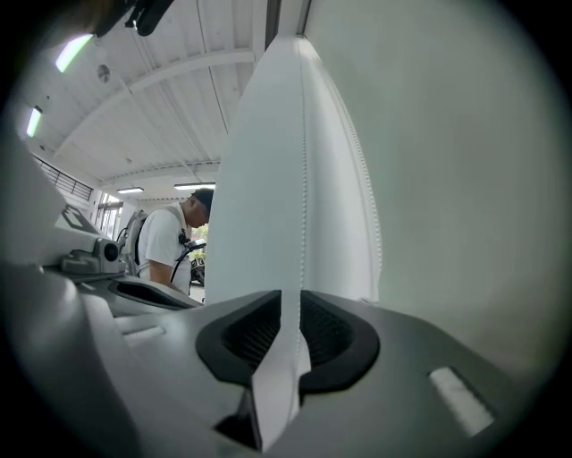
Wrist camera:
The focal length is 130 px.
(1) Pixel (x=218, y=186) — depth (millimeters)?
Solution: 153 millimeters
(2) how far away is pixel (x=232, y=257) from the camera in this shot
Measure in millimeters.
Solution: 142 millimeters
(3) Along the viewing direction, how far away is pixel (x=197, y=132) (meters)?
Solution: 1.676 meters
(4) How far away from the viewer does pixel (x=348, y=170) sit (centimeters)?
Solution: 17.2 centimeters
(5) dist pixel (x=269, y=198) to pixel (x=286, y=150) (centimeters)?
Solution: 7.3 centimeters
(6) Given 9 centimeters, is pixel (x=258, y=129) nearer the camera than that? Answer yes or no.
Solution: no
